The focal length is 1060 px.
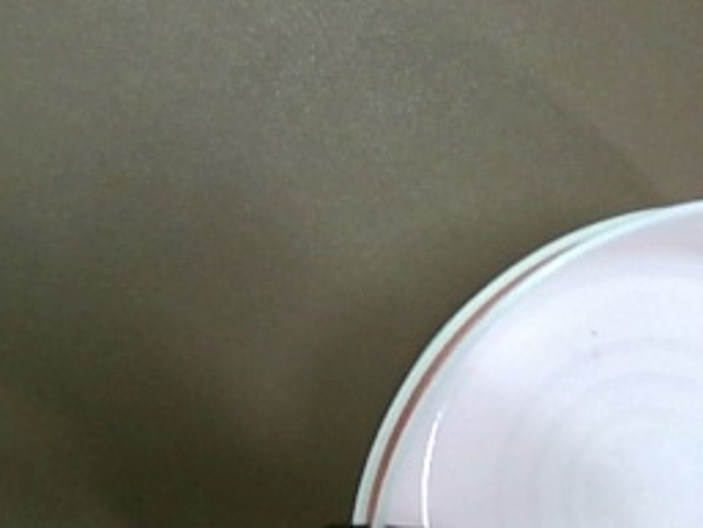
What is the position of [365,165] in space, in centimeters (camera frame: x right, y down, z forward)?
(0.3, -1.9, 20.8)

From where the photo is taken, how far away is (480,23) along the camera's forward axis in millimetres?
208

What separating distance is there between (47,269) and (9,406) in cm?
2.6

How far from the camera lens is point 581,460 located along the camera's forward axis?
19.7 centimetres

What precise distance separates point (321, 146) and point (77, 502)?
82mm

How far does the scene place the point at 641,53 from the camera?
0.211 m

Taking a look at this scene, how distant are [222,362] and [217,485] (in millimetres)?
24

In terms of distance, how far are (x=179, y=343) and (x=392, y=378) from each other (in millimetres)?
42

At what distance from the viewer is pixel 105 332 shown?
0.206 m

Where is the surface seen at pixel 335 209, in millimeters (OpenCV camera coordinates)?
(-3, -11, 208)

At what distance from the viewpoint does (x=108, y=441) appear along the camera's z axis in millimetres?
208

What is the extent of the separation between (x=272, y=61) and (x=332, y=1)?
17mm

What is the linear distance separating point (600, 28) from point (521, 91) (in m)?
0.021

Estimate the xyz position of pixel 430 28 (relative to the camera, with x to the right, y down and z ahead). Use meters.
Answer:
(0.016, -0.047, 0.207)

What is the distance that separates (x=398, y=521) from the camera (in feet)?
0.639

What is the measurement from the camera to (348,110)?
8.14 inches

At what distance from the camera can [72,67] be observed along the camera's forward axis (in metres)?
0.201

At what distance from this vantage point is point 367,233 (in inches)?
8.25
